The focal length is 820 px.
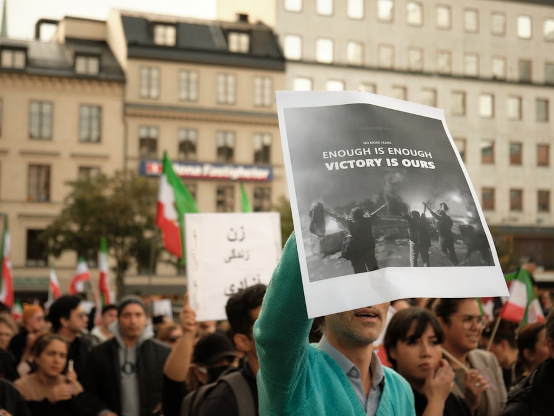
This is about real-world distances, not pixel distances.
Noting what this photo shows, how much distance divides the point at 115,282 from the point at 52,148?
27.8 ft

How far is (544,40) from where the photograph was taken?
55865mm

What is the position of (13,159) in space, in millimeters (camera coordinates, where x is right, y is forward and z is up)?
(-14538, 45084, 2646)

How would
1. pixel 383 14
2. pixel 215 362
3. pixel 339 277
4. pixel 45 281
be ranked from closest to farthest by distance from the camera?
pixel 339 277
pixel 215 362
pixel 45 281
pixel 383 14

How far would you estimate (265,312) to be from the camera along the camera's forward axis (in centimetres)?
248

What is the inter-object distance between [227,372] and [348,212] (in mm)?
2458

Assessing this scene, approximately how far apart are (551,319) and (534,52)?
55.3m

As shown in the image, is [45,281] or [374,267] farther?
[45,281]

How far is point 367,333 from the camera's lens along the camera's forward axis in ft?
8.98

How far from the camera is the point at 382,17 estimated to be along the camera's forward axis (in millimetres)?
52118

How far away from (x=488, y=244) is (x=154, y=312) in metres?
13.4

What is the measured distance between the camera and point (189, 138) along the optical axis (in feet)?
156

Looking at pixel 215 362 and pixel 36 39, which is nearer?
pixel 215 362

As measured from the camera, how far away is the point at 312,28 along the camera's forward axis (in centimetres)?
5039

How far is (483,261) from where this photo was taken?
90.1 inches

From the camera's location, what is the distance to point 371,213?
7.36 ft

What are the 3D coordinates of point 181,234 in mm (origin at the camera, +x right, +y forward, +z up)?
(-1076, 9217, -295)

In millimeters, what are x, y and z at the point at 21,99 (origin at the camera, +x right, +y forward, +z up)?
(-14100, 45113, 5984)

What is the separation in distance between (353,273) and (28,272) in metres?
44.3

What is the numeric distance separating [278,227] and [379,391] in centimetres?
512

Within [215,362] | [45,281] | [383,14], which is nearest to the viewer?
[215,362]

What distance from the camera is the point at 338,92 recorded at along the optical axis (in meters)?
2.47
